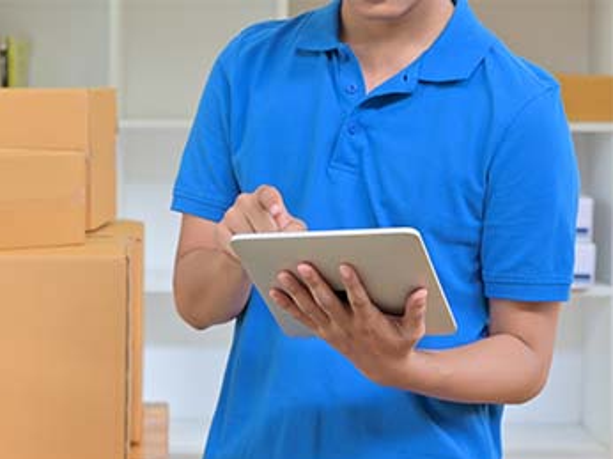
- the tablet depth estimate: 1.9 meters.
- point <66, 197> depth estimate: 2.5 meters.
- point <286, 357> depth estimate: 2.2 meters.
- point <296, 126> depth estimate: 2.2 meters.
